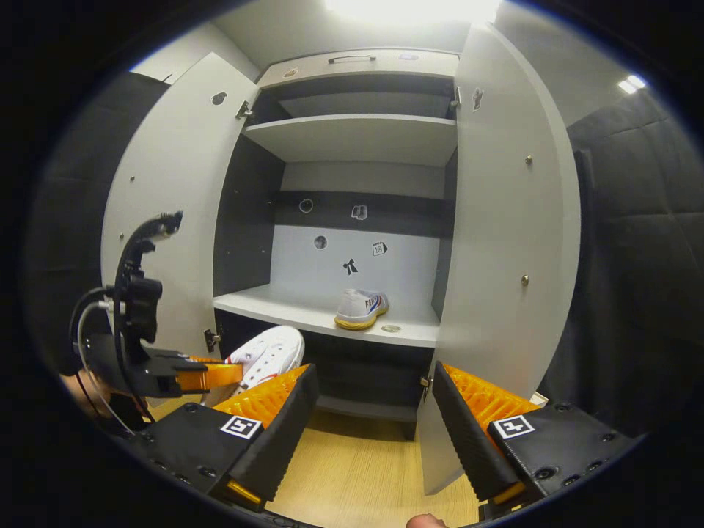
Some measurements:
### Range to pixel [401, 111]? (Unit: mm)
That's 521 mm.

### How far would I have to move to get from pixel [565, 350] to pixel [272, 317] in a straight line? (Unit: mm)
Around 1085 mm.

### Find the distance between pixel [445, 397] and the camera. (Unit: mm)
104 mm, roughly.

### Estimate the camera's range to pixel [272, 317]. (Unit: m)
Roughly 0.423 m from the viewpoint.

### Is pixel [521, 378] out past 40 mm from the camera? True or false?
True.

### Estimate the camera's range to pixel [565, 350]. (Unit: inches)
Depth: 23.6 in.

